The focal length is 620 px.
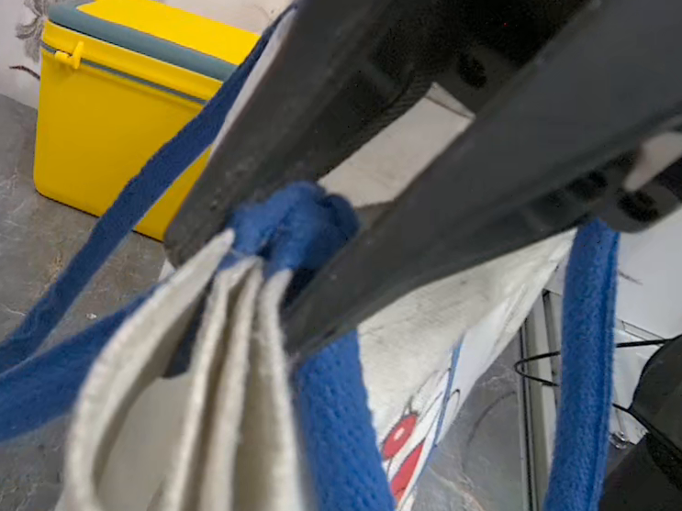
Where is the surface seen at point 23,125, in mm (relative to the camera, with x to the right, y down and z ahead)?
(-322, -129, 580)

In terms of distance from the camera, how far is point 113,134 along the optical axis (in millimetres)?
456

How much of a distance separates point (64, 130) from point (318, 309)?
0.440 m

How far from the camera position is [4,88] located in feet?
2.224

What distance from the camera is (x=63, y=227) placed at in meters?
0.460

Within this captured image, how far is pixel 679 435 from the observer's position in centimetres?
37.2

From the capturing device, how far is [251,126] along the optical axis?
0.299 feet

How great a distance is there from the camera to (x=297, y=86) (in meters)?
0.090

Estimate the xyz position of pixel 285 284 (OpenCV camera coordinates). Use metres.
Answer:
(-0.008, 0.004, 0.087)

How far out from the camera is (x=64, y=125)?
1.493 ft

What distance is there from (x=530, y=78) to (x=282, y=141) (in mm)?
31

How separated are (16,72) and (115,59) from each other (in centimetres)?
34.3

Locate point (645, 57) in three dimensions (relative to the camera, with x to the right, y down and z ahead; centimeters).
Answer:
(3.2, -2.0, 8.2)

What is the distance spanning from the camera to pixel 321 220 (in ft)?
0.306

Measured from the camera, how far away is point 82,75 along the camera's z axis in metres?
0.436

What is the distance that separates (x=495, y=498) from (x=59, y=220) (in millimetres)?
360
